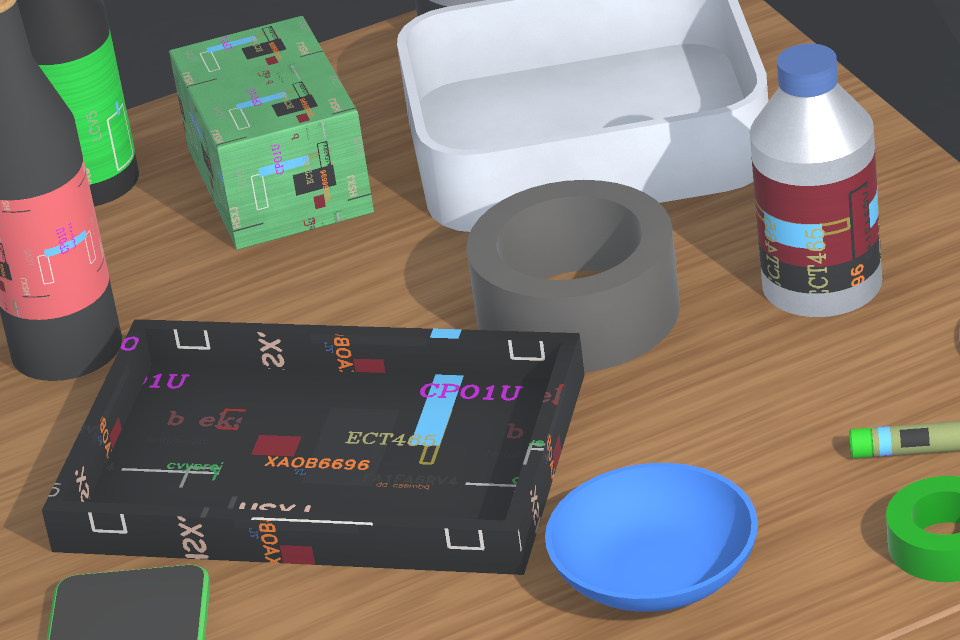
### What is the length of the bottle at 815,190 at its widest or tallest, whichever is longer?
Approx. 14 centimeters.

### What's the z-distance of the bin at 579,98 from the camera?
Approx. 196 centimeters.

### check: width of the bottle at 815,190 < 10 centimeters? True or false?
True.

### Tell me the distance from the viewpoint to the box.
Approx. 184 centimeters.

